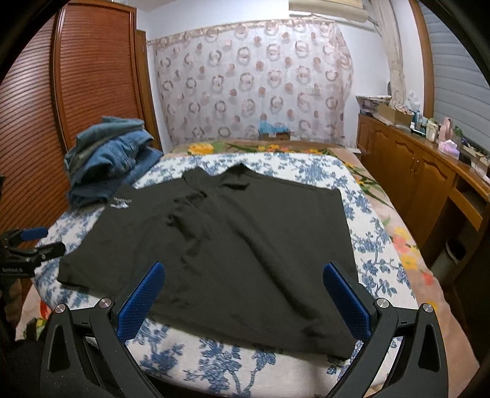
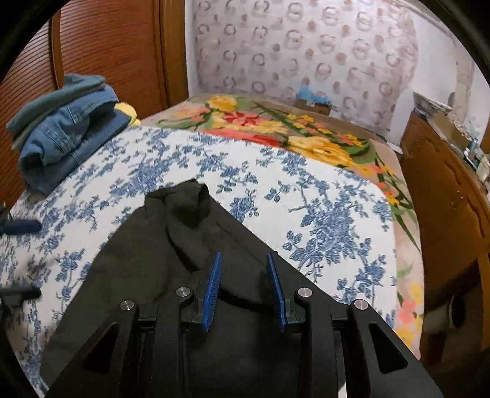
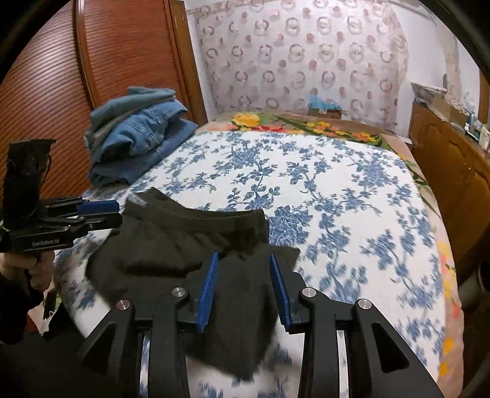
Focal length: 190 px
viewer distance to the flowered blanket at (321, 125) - 110 cm.
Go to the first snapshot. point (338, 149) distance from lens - 124 cm.
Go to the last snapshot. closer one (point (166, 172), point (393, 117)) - Point (166, 172).
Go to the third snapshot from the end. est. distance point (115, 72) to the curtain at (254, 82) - 140 cm.
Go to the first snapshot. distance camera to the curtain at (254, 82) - 171 cm.
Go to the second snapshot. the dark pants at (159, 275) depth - 12 cm.
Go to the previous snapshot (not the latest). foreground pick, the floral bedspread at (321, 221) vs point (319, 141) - The floral bedspread at (321, 221).
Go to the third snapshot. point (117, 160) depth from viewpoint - 31 cm.
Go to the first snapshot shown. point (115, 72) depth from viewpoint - 80 cm.
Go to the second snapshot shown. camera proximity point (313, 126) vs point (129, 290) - Point (129, 290).
